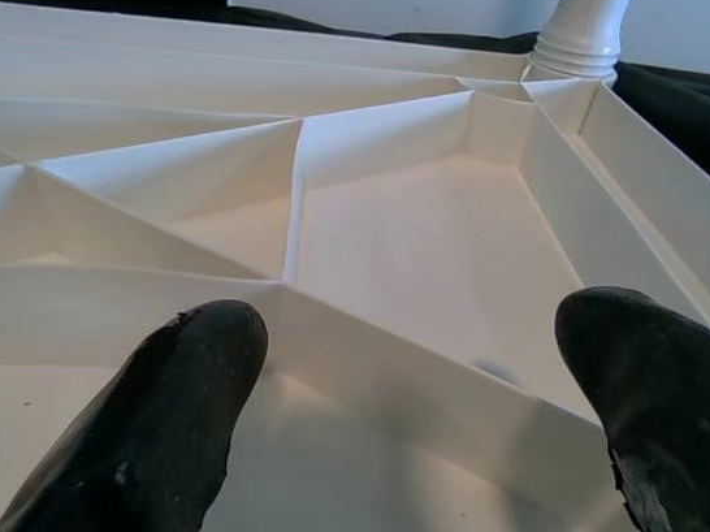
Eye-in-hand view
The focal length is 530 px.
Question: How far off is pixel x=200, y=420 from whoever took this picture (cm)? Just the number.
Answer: 7.4

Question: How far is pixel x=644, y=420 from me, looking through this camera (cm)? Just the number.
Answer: 7.3

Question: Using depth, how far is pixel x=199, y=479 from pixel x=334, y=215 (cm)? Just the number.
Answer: 15.2

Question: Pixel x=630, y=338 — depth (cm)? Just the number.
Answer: 8.0

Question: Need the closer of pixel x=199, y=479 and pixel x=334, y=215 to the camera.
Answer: pixel x=199, y=479

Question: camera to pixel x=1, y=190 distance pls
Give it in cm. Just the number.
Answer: 15.8

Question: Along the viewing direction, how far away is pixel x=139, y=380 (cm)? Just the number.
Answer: 6.8

